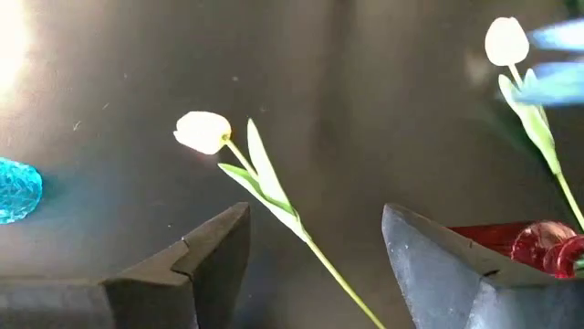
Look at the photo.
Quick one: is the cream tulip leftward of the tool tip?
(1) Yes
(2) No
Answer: (1)
